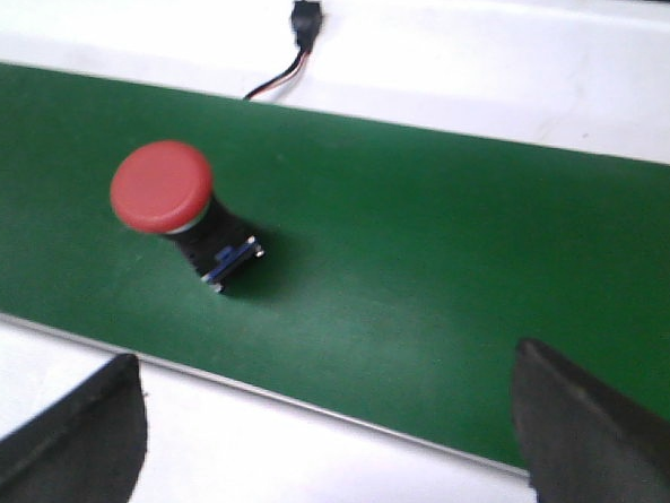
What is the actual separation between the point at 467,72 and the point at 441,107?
0.108ft

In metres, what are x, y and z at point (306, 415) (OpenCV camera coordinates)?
(-0.015, 0.089, 0.304)

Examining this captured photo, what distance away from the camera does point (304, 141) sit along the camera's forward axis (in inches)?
11.30

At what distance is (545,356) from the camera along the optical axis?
4.12 inches

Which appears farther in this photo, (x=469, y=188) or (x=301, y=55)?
(x=301, y=55)

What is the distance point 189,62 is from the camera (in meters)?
0.409

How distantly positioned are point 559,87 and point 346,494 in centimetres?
27.9

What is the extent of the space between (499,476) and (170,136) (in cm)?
24.3

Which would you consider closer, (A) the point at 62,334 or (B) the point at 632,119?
(A) the point at 62,334

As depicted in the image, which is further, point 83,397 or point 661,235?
point 661,235

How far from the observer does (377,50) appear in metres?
0.393

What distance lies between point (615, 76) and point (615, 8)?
58 mm

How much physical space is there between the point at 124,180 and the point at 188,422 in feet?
0.519

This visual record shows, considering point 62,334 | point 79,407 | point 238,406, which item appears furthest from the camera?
point 238,406

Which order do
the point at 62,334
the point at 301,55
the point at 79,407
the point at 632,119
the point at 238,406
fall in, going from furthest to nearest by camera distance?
1. the point at 301,55
2. the point at 632,119
3. the point at 238,406
4. the point at 62,334
5. the point at 79,407

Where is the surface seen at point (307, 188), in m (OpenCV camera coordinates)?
(-0.014, -0.032, 0.277)

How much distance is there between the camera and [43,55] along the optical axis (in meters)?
0.427

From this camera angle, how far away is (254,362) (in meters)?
0.250

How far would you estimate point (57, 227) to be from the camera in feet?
0.933

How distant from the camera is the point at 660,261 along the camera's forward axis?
24.7 centimetres

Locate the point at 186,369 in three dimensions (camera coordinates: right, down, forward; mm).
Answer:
(-68, 54, 254)

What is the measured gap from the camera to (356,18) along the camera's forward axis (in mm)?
406
